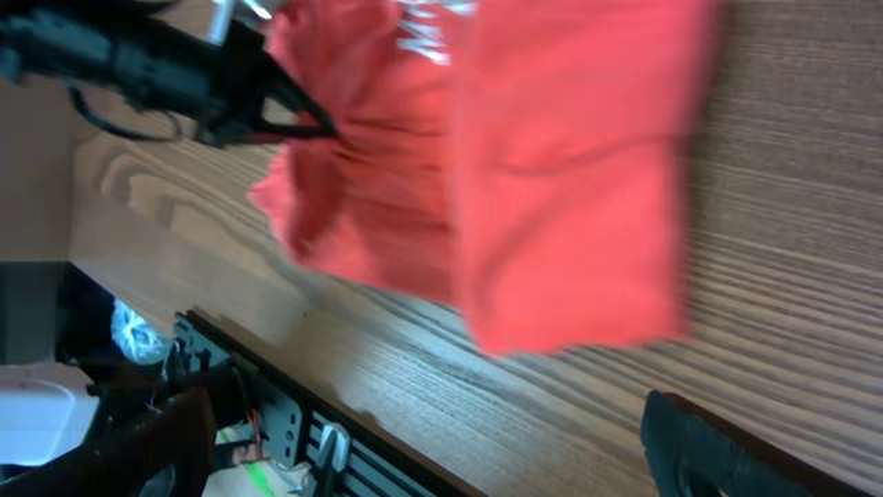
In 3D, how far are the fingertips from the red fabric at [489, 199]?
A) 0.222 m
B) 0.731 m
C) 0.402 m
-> A
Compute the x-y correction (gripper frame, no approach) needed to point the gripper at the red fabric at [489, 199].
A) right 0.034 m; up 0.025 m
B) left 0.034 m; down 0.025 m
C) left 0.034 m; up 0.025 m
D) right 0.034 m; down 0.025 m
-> D
